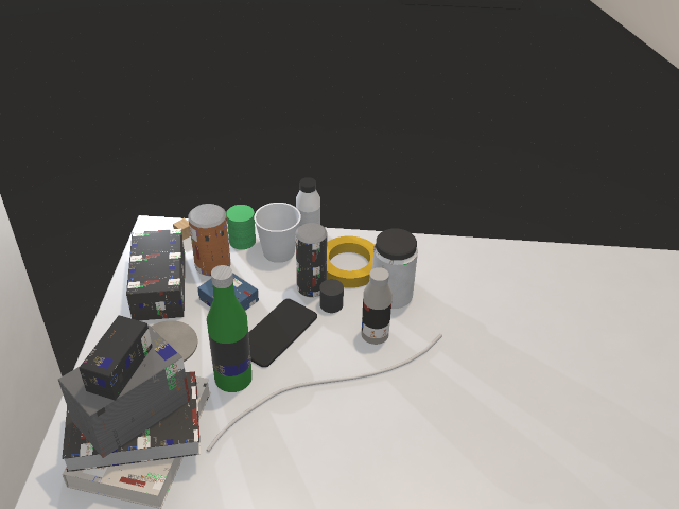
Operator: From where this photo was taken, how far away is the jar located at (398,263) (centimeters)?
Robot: 130 cm
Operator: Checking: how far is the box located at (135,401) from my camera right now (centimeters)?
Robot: 105 cm
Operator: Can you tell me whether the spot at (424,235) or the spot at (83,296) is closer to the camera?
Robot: the spot at (424,235)
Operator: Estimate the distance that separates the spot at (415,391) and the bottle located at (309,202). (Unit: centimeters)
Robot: 41 cm
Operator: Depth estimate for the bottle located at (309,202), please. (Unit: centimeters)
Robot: 144 cm
